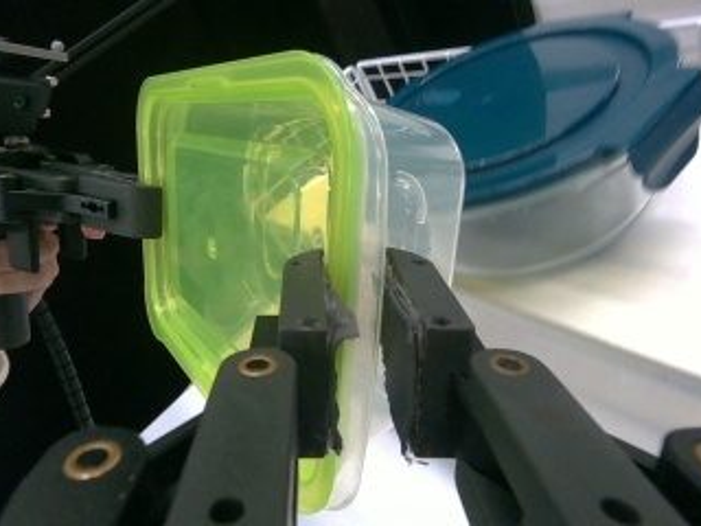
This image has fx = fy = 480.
**Question:** What's the distance from my viewpoint to the lid at 235,198? Answer in a sentence.
**Answer:** From the lens, the lid at 235,198 is about 185 mm away.

**Question:** How far does the camera sit from the spot at 244,165? Answer in a sentence.
**Answer:** The camera sees the spot at 244,165 at a depth of 179 mm.

**Question:** how about the spot at 171,117, is it farther than 100 mm from the camera
**Answer:** Yes

**Question:** What's the distance from my viewpoint to the spot at 272,496? Answer in a sentence.
**Answer:** The distance between the camera and the spot at 272,496 comes out to 46 mm.

**Question:** What is the depth value of the spot at 351,296? Answer in a sentence.
**Answer:** Relative to the camera, the spot at 351,296 sits at a depth of 96 mm.

